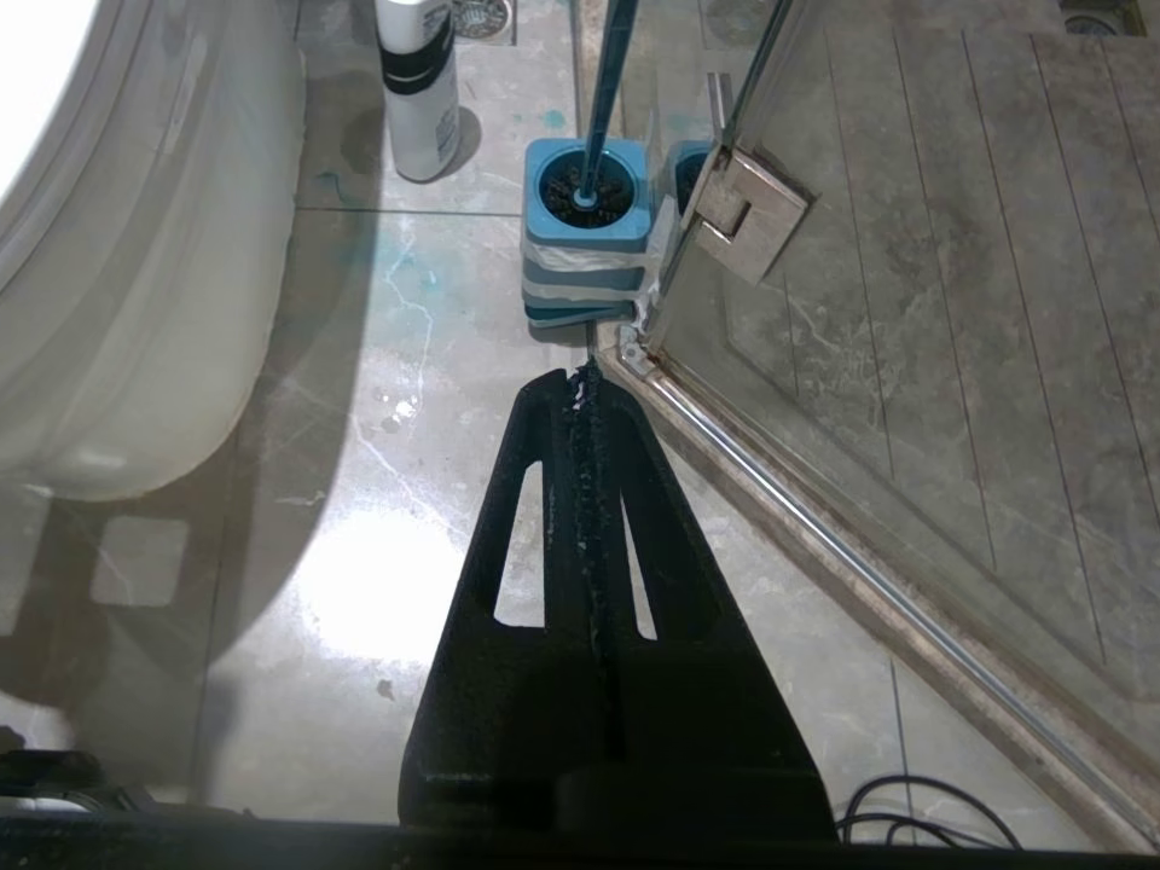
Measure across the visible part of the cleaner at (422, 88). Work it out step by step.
Real size ≈ 6.5 cm
Edge pixels: (386, 91), (456, 86)
Apparent size = √((456 - 386)² + (91 - 86)²) = 70 px
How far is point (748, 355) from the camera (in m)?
0.59
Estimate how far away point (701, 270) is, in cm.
57.3
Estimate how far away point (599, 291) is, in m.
0.66
